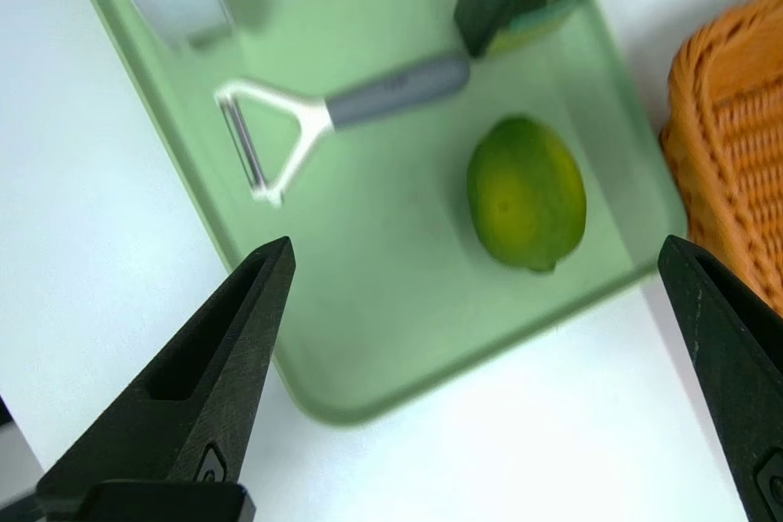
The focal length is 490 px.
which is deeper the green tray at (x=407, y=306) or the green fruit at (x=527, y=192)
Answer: The green tray
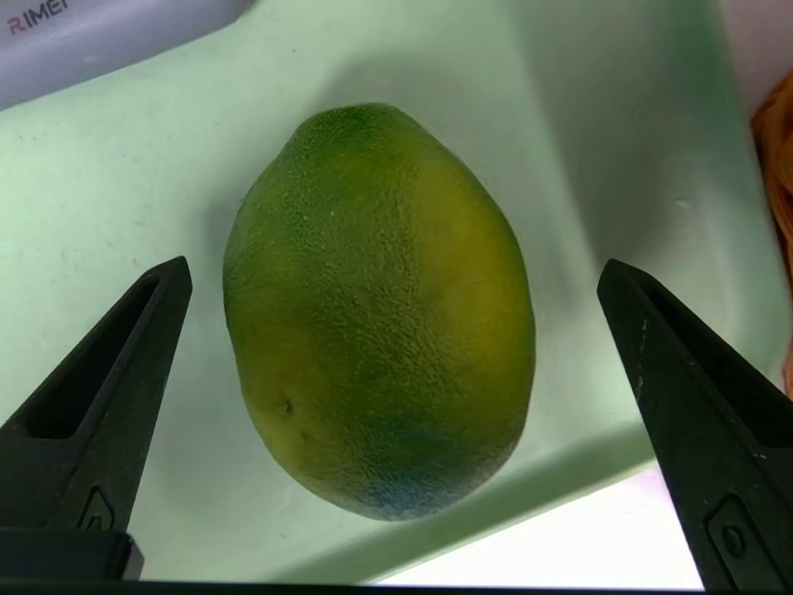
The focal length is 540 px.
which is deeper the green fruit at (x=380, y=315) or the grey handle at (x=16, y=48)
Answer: The grey handle
